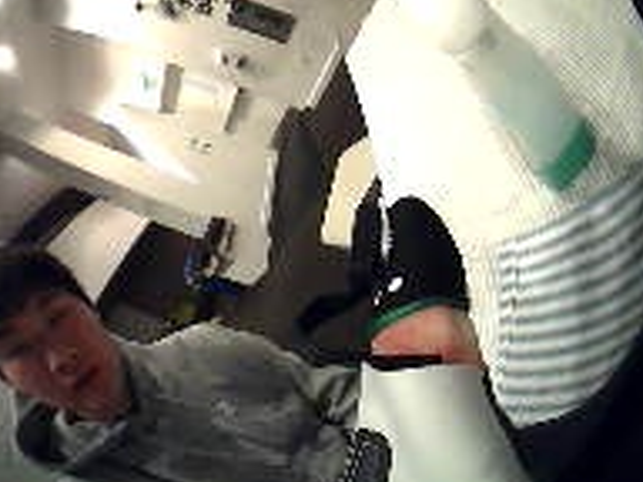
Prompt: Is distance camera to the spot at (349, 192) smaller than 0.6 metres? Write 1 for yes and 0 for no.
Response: 0

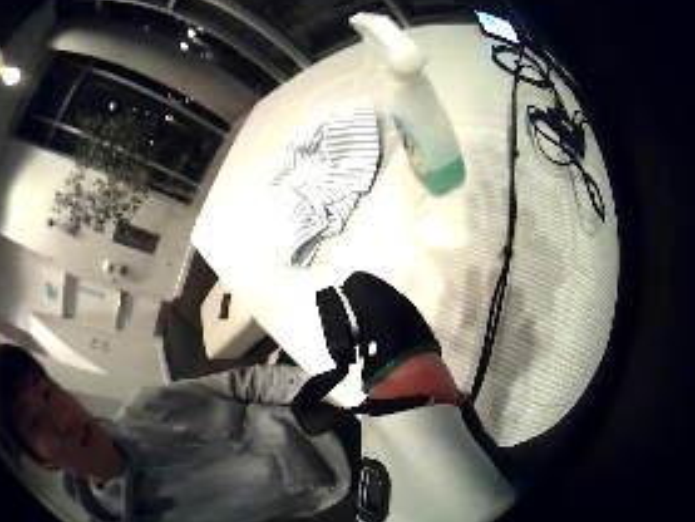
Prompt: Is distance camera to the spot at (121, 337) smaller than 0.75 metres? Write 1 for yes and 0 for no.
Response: 0

